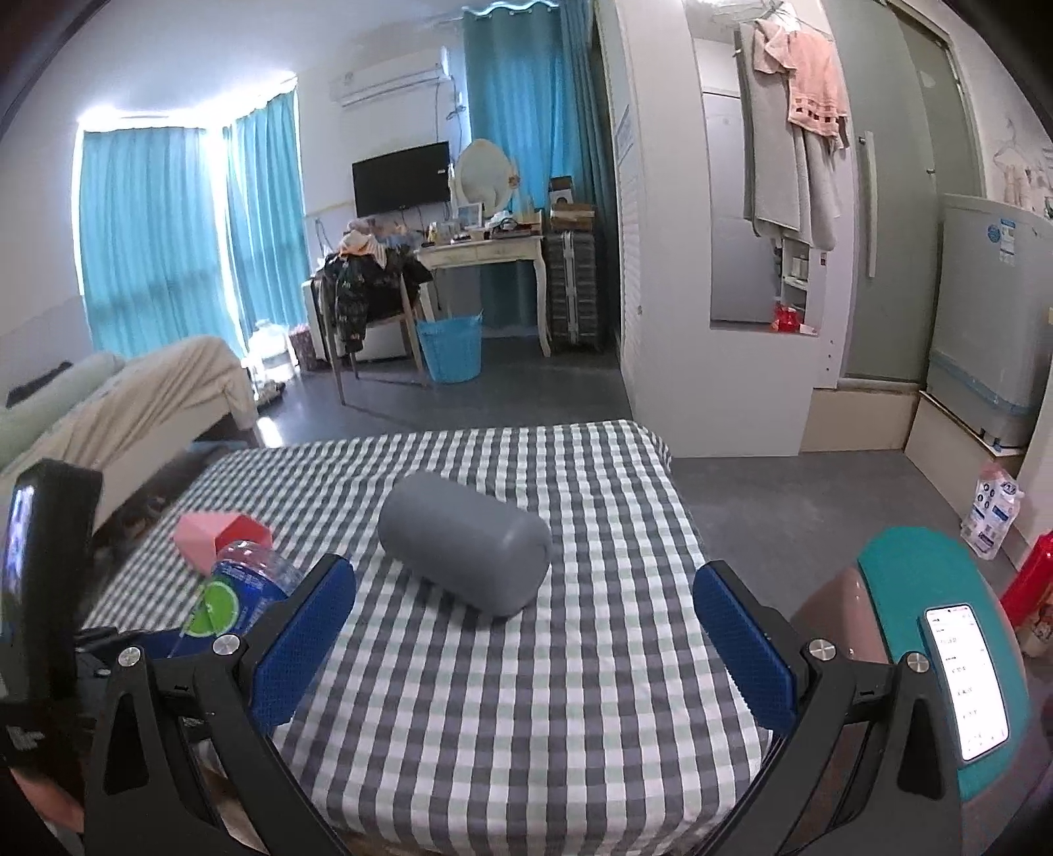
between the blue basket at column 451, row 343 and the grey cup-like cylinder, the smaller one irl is the grey cup-like cylinder.
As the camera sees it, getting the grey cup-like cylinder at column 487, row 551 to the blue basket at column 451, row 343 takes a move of 35.8 centimeters left, 56.8 centimeters up and 177.4 centimeters forward.
